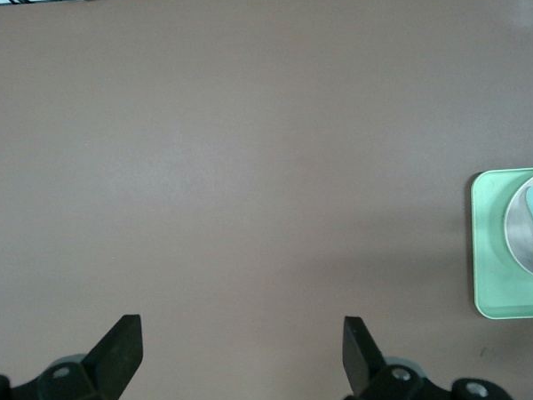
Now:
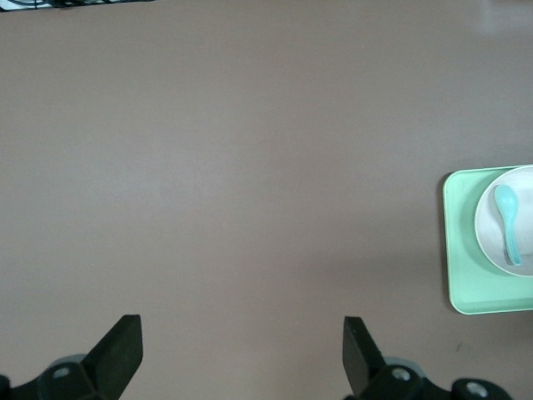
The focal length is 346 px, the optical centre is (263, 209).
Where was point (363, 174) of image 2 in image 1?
[389, 172]
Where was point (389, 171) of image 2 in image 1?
[415, 169]
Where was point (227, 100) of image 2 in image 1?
[251, 95]
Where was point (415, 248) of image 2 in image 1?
[440, 249]
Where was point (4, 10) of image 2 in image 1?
[29, 1]
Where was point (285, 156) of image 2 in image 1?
[309, 153]
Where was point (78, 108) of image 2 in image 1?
[100, 100]
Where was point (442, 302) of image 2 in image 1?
[467, 306]
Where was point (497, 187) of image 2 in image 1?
[529, 188]
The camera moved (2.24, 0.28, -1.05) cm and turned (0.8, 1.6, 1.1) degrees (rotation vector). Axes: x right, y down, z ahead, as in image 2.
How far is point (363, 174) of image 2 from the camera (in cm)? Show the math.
Match in image 1: (389, 172)
Lens distortion: small
With the camera's turn undone = (389, 172) rotated by (-0.8, -1.6, -1.1) degrees = (377, 175)
Shift in x = 377 − 363 = 14 px
Pixels from centre = 377 − 263 = 114 px
Depth = (focal length × move right − pixels from centre × move ahead) ÷ shift = (346 × 2.24 − 114 × (-1.05)) ÷ 14 = (775.04 − (-119.7)) ÷ 14 = 894.74 ÷ 14 = 63.9 cm
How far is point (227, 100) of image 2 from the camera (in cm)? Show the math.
Match in image 1: (251, 95)
Lens distortion: small
With the camera's turn undone = (251, 95) rotated by (-0.8, -1.6, -1.1) degrees = (239, 101)
Shift in x = 239 − 227 = 12 px
Pixels from centre = 239 − 263 = -24 px
Depth = (focal length × move right − pixels from centre × move ahead) ÷ shift = (346 × 2.24 − (-24) × (-1.05)) ÷ 12 = (775.04 − 25.2) ÷ 12 = 749.84 ÷ 12 = 62.5 cm
